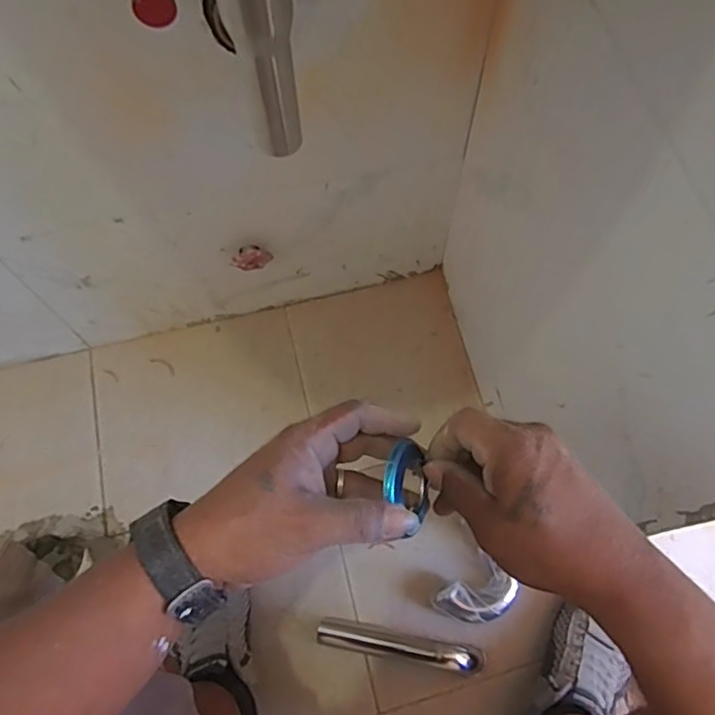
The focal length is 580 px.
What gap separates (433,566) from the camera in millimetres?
774

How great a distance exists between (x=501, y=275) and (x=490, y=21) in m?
0.260

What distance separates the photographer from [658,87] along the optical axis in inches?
13.09

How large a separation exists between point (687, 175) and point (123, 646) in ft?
1.298

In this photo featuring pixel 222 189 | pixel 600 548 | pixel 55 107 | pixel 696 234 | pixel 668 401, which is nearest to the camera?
pixel 600 548

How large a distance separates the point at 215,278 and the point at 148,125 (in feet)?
0.860

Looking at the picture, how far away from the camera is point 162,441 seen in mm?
868

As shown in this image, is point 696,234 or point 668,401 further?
point 668,401

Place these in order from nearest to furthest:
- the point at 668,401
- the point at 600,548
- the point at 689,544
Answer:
1. the point at 600,548
2. the point at 668,401
3. the point at 689,544

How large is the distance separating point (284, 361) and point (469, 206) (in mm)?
365

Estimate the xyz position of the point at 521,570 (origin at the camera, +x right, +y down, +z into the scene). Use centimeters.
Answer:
(9.0, 11.7, 30.9)

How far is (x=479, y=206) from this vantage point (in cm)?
69.4

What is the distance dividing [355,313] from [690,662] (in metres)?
0.719

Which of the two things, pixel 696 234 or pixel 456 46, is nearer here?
pixel 696 234

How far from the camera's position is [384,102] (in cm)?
61.1

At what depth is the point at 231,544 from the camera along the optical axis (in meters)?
0.305

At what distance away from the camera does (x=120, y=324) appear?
88.3 centimetres

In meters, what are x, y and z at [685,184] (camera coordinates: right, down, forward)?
(0.192, -0.101, 0.326)

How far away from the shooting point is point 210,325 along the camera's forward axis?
92.4 centimetres

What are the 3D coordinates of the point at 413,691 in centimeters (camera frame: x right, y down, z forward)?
(7.1, 42.0, 71.7)

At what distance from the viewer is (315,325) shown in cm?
92.2

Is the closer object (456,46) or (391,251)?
(456,46)

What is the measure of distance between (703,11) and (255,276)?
0.634 meters
